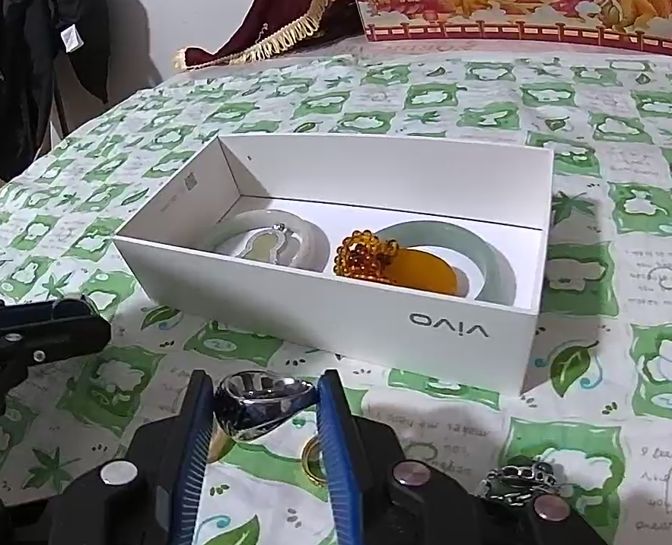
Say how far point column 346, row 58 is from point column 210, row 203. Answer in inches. 10.6 inches
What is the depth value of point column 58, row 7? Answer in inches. 30.1 inches
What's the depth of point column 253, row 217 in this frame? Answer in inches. 10.1 inches
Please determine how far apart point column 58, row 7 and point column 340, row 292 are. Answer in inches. 40.5 inches
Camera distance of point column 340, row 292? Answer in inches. 6.2 inches
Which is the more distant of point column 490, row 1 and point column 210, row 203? Point column 490, row 1
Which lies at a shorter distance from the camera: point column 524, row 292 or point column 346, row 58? Point column 524, row 292
